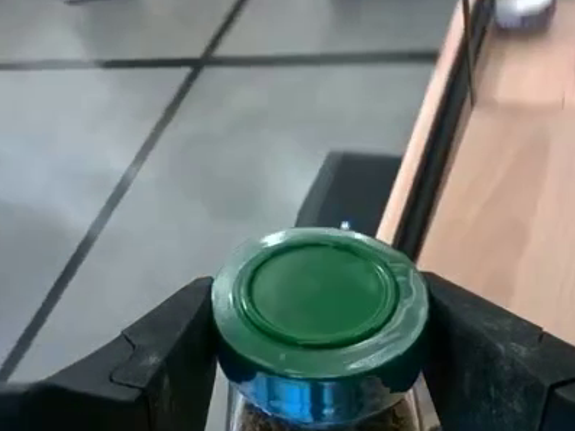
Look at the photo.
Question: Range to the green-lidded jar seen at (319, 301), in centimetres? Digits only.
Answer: 8.9

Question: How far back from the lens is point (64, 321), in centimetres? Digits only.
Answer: 173.2

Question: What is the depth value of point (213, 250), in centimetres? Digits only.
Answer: 162.9

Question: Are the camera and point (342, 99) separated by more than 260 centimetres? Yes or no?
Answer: no

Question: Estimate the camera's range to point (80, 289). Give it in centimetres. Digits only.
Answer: 178.8

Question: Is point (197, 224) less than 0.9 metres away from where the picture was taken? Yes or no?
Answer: no

